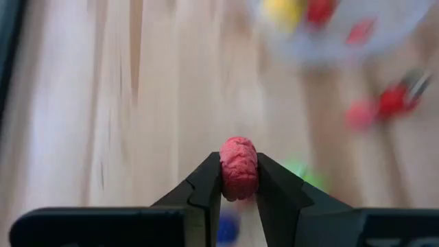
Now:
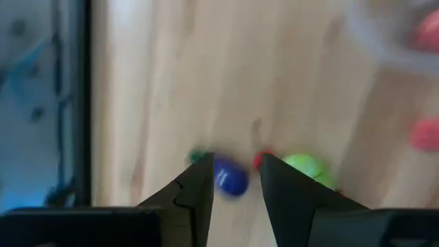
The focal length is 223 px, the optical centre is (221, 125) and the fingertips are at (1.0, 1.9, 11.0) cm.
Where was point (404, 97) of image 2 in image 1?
[330, 94]
